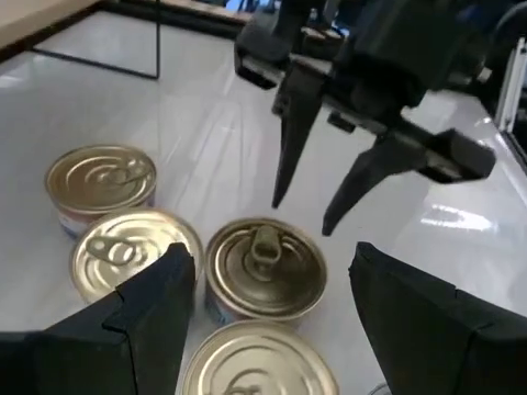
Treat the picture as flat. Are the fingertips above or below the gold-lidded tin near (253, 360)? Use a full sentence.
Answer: The fingertips appear above the gold-lidded tin near (253, 360) in the picture.
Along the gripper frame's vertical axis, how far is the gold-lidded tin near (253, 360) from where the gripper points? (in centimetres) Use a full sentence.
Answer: The up/down move of the end effector in its own frame that lines it up with the gold-lidded tin near (253, 360) is 9.7 centimetres down.
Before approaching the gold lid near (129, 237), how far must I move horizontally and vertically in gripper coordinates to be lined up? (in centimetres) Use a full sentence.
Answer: To line the gripper up with the gold lid near (129, 237) in its own frame, it should move 8.7 centimetres to the left and 5.2 centimetres down.
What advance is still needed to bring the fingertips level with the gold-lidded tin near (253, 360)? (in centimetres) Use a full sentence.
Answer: The approach depth from the fingertips to the gold-lidded tin near (253, 360) is about 6.0 centimetres.
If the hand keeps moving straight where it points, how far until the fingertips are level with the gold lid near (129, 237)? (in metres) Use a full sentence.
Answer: The along-axis distance from the fingertips to the gold lid near (129, 237) works out to 0.126 metres.
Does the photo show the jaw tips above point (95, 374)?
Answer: Yes.
